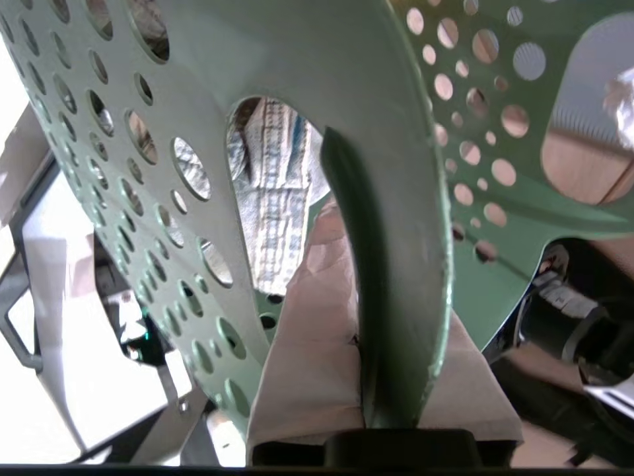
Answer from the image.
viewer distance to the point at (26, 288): 62.1 centimeters
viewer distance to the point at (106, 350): 72.3 centimeters
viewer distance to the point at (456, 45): 23.3 centimeters
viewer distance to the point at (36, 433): 72.6 centimeters
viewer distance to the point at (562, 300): 48.1 centimeters
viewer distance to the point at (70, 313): 66.2 centimeters
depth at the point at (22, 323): 63.8 centimeters
